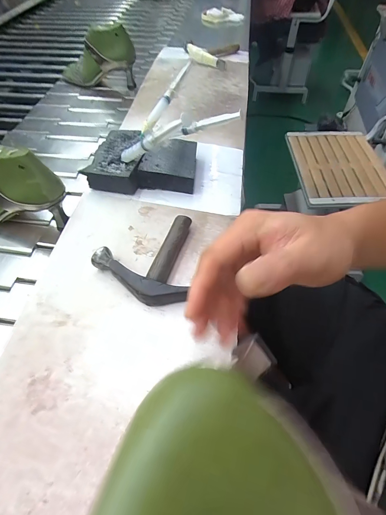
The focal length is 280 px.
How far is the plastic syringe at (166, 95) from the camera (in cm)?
48.7
